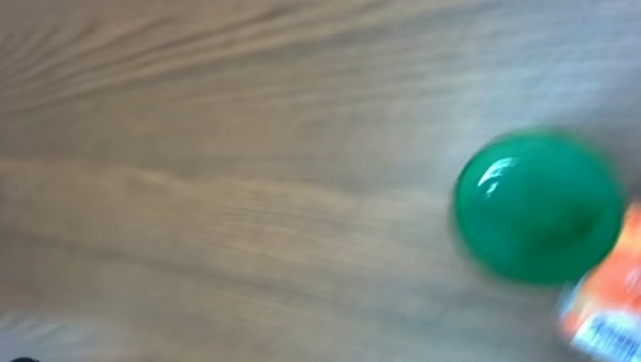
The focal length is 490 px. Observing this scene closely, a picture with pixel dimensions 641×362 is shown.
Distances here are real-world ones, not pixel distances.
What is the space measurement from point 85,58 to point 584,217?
396mm

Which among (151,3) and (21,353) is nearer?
(151,3)

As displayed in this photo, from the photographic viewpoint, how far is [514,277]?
0.21 metres

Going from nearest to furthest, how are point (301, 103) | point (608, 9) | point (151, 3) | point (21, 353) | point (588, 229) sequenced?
point (588, 229)
point (608, 9)
point (301, 103)
point (151, 3)
point (21, 353)

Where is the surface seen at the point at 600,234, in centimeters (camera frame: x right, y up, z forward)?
(11.0, -2.1, 19.5)

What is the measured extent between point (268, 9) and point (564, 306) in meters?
0.26

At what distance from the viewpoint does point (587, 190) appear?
195 millimetres

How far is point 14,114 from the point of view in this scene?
0.46 meters

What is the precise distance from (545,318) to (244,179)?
0.710 feet

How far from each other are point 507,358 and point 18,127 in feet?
1.52

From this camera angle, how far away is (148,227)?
0.40 m

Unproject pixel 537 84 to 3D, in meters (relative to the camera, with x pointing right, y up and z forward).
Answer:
(0.119, 0.053, 0.275)

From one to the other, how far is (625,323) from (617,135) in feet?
0.31

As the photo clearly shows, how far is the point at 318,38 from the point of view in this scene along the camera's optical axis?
327 mm

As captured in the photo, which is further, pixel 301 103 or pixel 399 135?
pixel 301 103

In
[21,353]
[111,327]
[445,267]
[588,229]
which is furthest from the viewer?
[21,353]

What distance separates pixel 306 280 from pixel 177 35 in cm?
20.8

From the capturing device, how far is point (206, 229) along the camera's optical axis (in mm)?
377

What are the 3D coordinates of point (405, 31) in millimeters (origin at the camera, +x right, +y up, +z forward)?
(51, 90, 303)

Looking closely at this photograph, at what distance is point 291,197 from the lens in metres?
0.34

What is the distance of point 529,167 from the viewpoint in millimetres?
203

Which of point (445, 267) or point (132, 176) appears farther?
point (132, 176)

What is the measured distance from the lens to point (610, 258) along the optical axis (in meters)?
0.24
